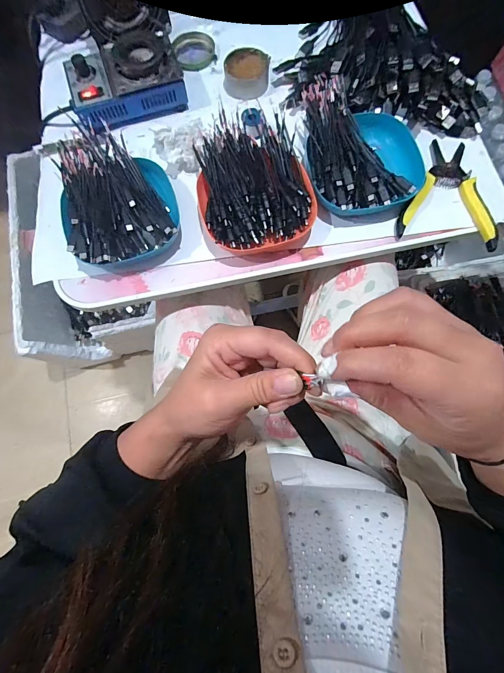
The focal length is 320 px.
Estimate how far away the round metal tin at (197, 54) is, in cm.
49.5
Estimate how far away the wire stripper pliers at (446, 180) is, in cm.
40.6
